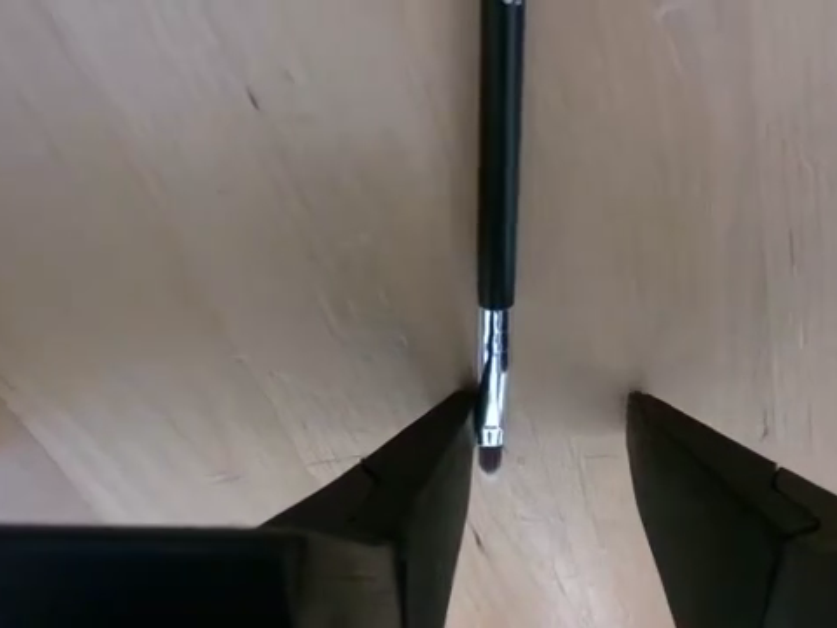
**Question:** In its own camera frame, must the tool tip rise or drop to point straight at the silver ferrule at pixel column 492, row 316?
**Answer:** up

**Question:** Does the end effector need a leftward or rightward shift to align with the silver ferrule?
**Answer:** left

